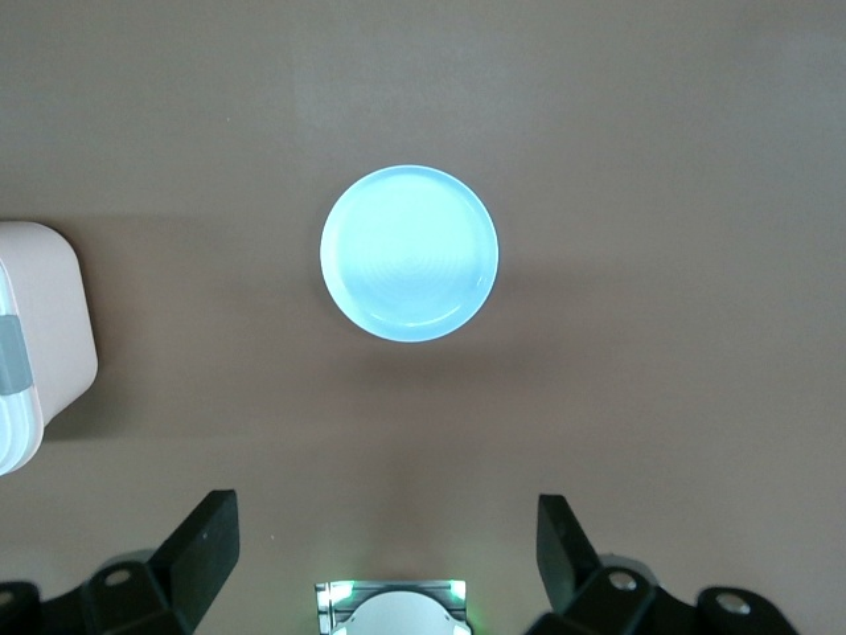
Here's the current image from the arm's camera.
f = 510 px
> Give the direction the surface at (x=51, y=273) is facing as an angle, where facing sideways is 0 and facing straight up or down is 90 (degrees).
Approximately 12 degrees.
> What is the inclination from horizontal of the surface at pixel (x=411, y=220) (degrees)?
Approximately 2 degrees.
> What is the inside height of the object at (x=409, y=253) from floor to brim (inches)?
Approximately 0.4 inches.
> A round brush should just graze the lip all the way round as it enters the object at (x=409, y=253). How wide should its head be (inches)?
Approximately 6.8 inches.
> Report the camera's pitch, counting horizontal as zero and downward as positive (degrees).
Approximately 74 degrees.
